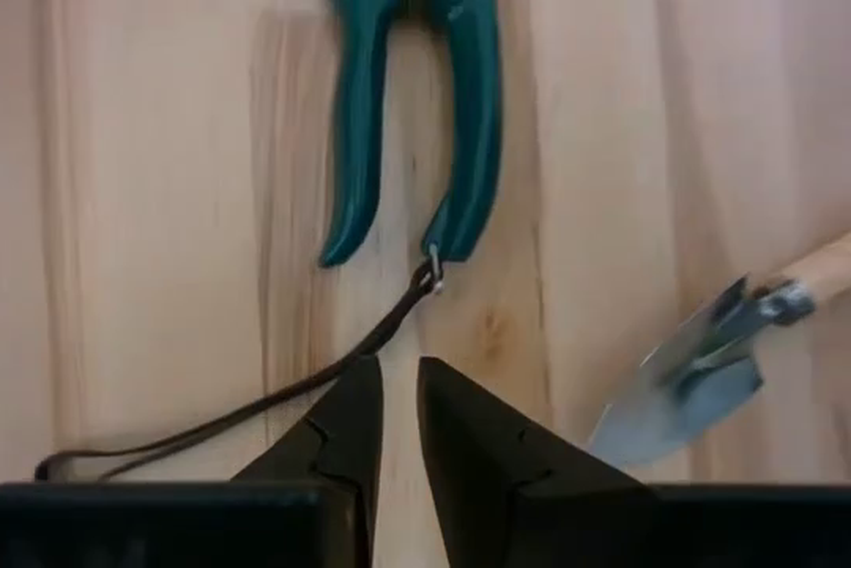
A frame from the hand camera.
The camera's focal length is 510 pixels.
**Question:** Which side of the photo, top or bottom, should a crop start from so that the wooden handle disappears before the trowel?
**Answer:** Top

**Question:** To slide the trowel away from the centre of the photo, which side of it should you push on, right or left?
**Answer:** Left

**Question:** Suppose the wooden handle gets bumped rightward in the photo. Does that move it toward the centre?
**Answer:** No

